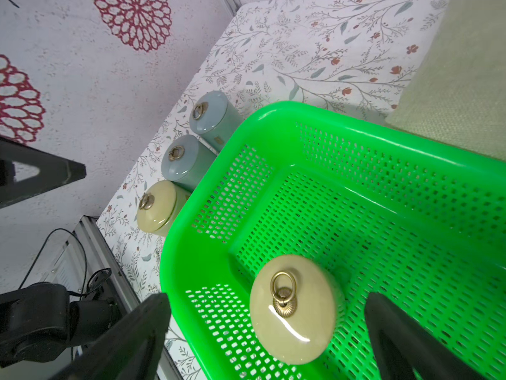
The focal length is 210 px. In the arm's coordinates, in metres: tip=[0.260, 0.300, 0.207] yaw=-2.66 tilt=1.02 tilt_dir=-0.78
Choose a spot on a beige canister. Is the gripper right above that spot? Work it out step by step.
Beige canister: pixel (298, 302)
Going straight down, the gripper lands at: (322, 307)
Error right in the image ≈ -0.020 m
Error up in the image ≈ 0.003 m
Image right, in the arm's axes = (cos(yaw), sin(yaw)) = (cos(-2.66), sin(-2.66)) = (-0.886, -0.463)
Image up, in the arm's axes = (-sin(yaw), cos(yaw)) = (0.463, -0.886)
Move = error right × image right + error up × image up = -0.020 × (-0.886, -0.463) + 0.003 × (0.463, -0.886) = (0.019, 0.007) m
Target = tip + move = (0.260, 0.300) + (0.019, 0.007) = (0.279, 0.307) m
Distance to move = √(0.019² + 0.007²) = 0.02025 m
Lined up (within 0.02 m)? 0.02025 ≥ 0.02, so no
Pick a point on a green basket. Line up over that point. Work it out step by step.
Green basket: pixel (428, 223)
Going straight down, the gripper lands at: (322, 307)
Error right in the image ≈ 0.107 m
Error up in the image ≈ 0.079 m
Image right, in the arm's axes = (cos(yaw), sin(yaw)) = (cos(-2.66), sin(-2.66)) = (-0.886, -0.463)
Image up, in the arm's axes = (-sin(yaw), cos(yaw)) = (0.463, -0.886)
Move = error right × image right + error up × image up = 0.107 × (-0.886, -0.463) + 0.079 × (0.463, -0.886) = (-0.058, -0.120) m
Target = tip + move = (0.260, 0.300) + (-0.058, -0.120) = (0.202, 0.180) m
Distance to move = √((-0.058)² + (-0.120)²) = 0.133 m
Lined up before the move (within 0.02 m)? 0.133 ≥ 0.02, so no
